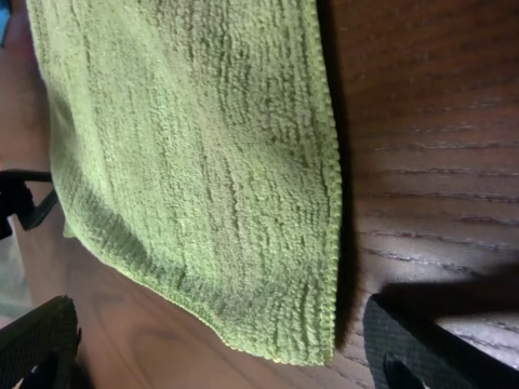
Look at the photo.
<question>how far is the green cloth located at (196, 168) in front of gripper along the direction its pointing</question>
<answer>Approximately 6.4 cm.</answer>
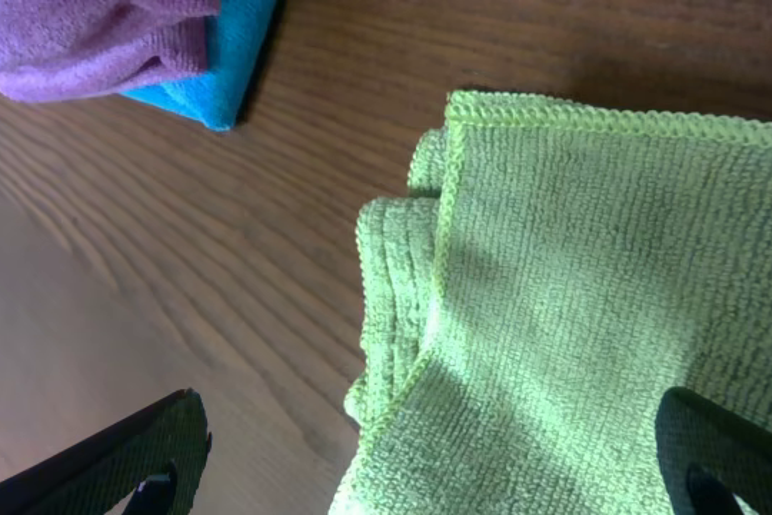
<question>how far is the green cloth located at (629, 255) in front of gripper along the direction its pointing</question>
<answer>Approximately 3.0 cm.</answer>
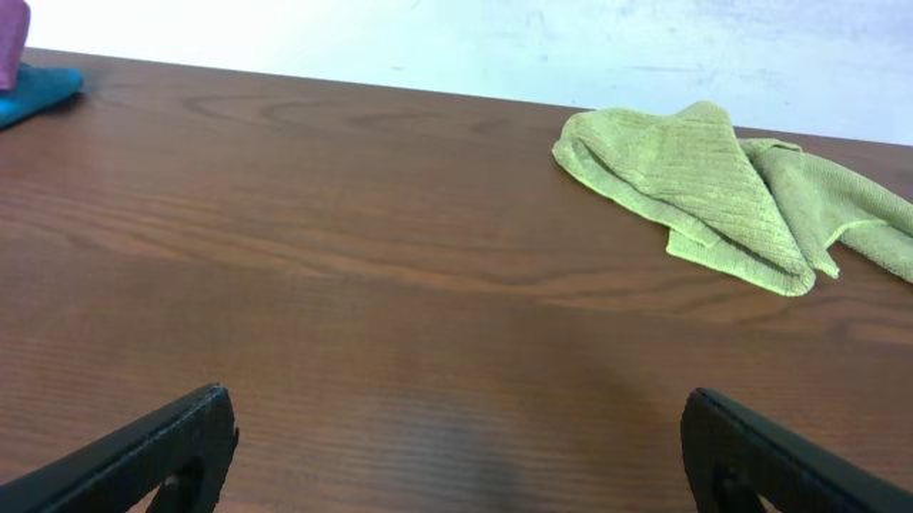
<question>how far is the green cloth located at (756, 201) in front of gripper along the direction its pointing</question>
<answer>Approximately 26.7 cm.</answer>
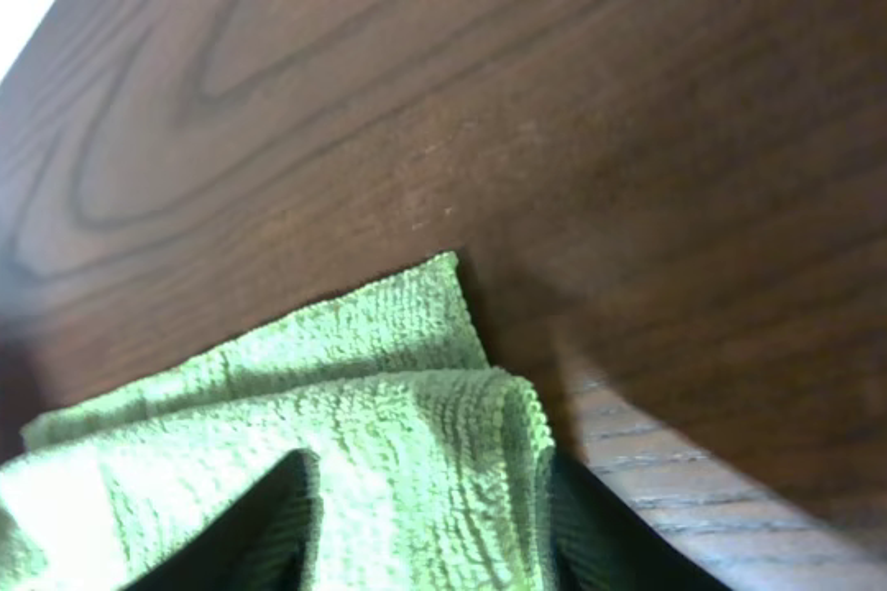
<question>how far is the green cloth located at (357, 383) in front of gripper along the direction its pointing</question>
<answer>Approximately 3.8 cm.</answer>
